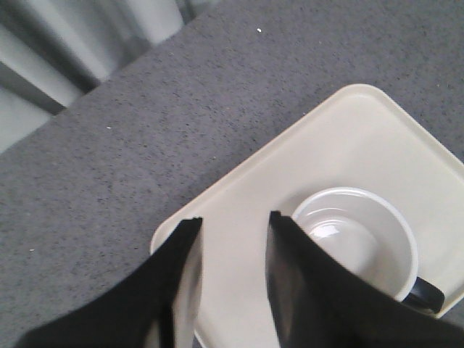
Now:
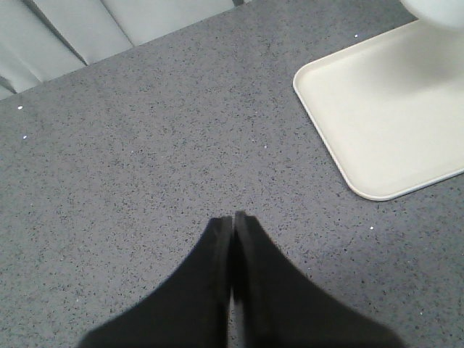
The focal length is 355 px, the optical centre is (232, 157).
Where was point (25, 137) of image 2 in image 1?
out of view
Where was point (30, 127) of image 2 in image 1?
out of view
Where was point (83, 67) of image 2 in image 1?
out of view
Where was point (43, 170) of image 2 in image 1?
out of view
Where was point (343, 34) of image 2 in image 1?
[198, 157]
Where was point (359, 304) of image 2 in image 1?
out of view
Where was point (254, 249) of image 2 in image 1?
on the gripper
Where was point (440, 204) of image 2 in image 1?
out of view
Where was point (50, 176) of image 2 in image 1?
out of view
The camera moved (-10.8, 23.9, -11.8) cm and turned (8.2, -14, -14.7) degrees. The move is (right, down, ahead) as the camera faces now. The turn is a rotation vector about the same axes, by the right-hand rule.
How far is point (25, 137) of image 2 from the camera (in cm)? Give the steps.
Match in image 1: out of view, so can't triangulate
Depth ~ 57.7 cm
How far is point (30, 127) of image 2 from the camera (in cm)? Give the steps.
Match in image 1: out of view, so can't triangulate
Depth ~ 58.7 cm
